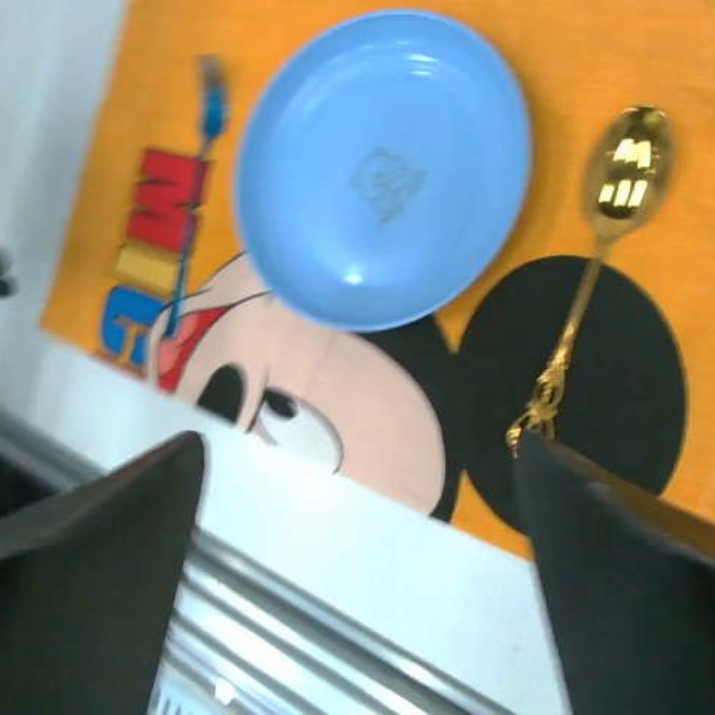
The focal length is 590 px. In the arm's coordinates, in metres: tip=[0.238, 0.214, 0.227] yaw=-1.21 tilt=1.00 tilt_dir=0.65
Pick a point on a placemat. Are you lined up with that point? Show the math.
Placemat: at (709, 395)
Spot straight below the gripper: (508, 421)
Error right in the picture ≈ 0.106 m
Error up in the picture ≈ 0.015 m
Picture right, in the arm's axes = (cos(yaw), sin(yaw)) = (cos(-1.21), sin(-1.21)) = (0.353, -0.936)
Picture up, in the arm's axes = (-sin(yaw), cos(yaw)) = (0.936, 0.353)
Move = error right · picture right + error up · picture up = 0.106 · (0.353, -0.936) + 0.015 · (0.936, 0.353) = (0.051, -0.094) m
Target = tip + move = (0.238, 0.214) + (0.051, -0.094) = (0.289, 0.120) m
Length of the move = √(0.051² + (-0.094)²) = 0.107 m
Lined up (within 0.02 m)? 0.107 ≥ 0.02, so no
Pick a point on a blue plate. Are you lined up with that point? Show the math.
Blue plate: at (382, 179)
Spot straight below the gripper: (508, 421)
Error right in the picture ≈ -0.079 m
Error up in the picture ≈ 0.157 m
Picture right, in the arm's axes = (cos(yaw), sin(yaw)) = (cos(-1.21), sin(-1.21)) = (0.353, -0.936)
Picture up, in the arm's axes = (-sin(yaw), cos(yaw)) = (0.936, 0.353)
Move = error right · picture right + error up · picture up = -0.079 · (0.353, -0.936) + 0.157 · (0.936, 0.353) = (0.119, 0.129) m
Target = tip + move = (0.238, 0.214) + (0.119, 0.129) = (0.357, 0.343) m
Length of the move = √(0.119² + 0.129²) = 0.176 m
Lined up (within 0.02 m)? 0.176 ≥ 0.02, so no
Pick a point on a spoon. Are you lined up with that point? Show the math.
Spoon: at (630, 164)
Spot straight below the gripper: (508, 421)
Error right in the picture ≈ 0.071 m
Error up in the picture ≈ 0.136 m
Picture right, in the arm's axes = (cos(yaw), sin(yaw)) = (cos(-1.21), sin(-1.21)) = (0.353, -0.936)
Picture up, in the arm's axes = (-sin(yaw), cos(yaw)) = (0.936, 0.353)
Move = error right · picture right + error up · picture up = 0.071 · (0.353, -0.936) + 0.136 · (0.936, 0.353) = (0.152, -0.018) m
Target = tip + move = (0.238, 0.214) + (0.152, -0.018) = (0.390, 0.196) m
Length of the move = √(0.152² + (-0.018)²) = 0.153 m
Lined up (within 0.02 m)? 0.153 ≥ 0.02, so no
